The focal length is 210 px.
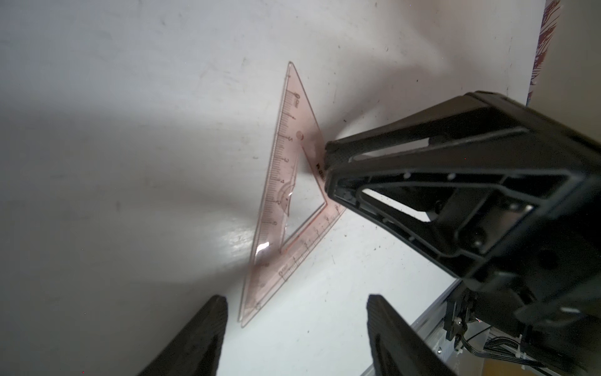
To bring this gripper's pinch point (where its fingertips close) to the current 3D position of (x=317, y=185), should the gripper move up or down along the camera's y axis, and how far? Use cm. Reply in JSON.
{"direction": "up", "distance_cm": 5.0}

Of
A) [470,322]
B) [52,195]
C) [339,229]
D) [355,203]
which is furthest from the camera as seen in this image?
[470,322]

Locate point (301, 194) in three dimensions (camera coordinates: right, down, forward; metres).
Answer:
(0.002, 0.006, 0.118)

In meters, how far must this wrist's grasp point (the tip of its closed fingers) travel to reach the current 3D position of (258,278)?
0.025

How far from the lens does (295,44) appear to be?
9.8cm

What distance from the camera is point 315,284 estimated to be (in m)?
0.137

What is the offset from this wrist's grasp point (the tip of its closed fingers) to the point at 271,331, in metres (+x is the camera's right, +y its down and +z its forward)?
(-0.015, 0.029, 0.025)

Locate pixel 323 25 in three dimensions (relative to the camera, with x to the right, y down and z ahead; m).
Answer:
(0.013, -0.074, 0.106)

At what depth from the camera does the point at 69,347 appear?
0.069 meters

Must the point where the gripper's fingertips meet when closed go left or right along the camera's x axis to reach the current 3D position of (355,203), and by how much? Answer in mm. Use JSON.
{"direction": "right", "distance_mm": 31}

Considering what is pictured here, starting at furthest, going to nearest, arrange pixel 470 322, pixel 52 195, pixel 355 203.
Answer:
pixel 470 322 → pixel 355 203 → pixel 52 195

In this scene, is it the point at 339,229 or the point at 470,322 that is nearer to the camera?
the point at 339,229

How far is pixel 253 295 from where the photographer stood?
0.109m

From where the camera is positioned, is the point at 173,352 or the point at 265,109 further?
the point at 265,109

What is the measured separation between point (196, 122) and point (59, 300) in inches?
2.69

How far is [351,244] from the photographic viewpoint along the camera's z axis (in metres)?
0.153

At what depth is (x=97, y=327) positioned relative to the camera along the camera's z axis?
2.87 inches

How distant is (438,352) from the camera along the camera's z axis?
312 millimetres

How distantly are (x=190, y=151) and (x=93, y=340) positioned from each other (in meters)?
0.070

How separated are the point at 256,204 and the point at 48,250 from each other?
2.68 inches

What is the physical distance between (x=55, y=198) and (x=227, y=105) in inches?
2.33

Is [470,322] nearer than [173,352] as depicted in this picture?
No

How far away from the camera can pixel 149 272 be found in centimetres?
8.0

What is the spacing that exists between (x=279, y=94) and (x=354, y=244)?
0.111 metres

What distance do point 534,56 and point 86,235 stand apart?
2.383 ft

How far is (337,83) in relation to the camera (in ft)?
0.387

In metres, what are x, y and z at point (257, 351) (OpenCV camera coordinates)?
(-0.022, 0.087, 0.117)
